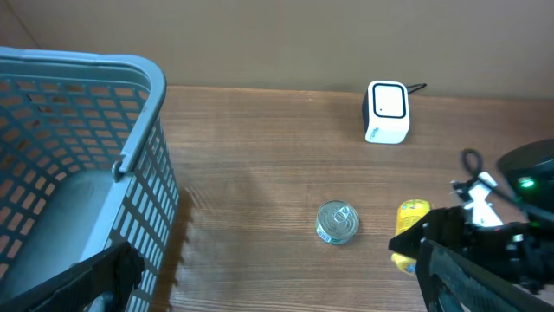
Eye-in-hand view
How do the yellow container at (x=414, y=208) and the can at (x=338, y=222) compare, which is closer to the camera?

yellow container

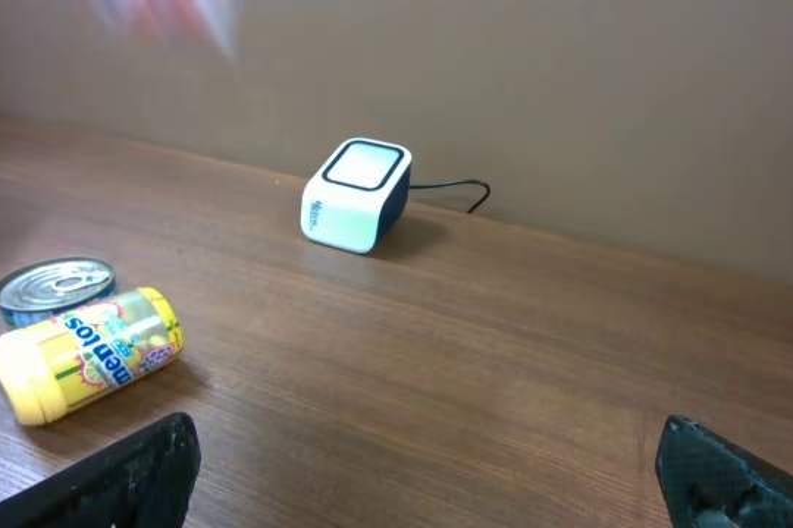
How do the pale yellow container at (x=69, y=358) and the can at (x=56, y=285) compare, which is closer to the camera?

pale yellow container

